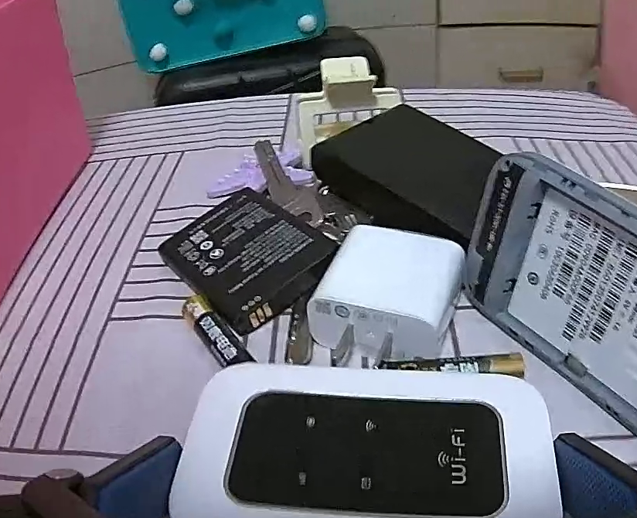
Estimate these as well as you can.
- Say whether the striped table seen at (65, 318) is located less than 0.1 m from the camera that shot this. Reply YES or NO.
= NO.
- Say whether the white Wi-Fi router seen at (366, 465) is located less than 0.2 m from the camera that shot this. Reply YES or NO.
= YES.
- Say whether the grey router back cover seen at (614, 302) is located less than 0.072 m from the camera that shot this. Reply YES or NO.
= NO.
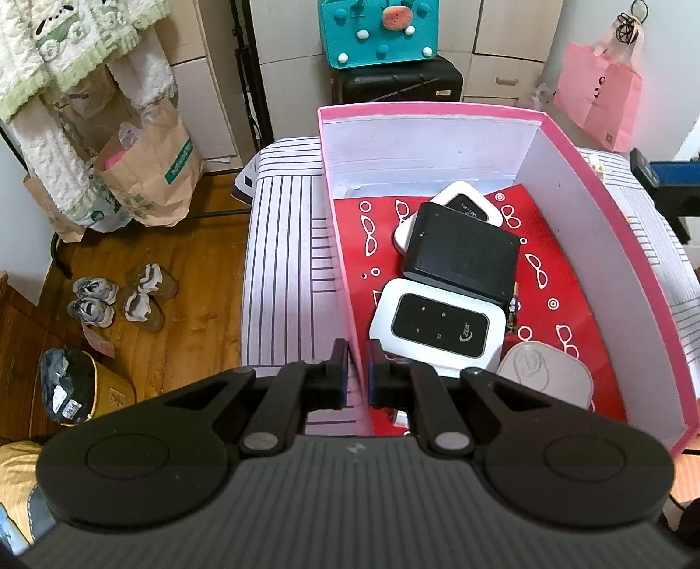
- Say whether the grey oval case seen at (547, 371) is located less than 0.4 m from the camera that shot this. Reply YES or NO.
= YES.
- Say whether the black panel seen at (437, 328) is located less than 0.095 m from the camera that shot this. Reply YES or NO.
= NO.
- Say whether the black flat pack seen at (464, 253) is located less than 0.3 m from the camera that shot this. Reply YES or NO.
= YES.
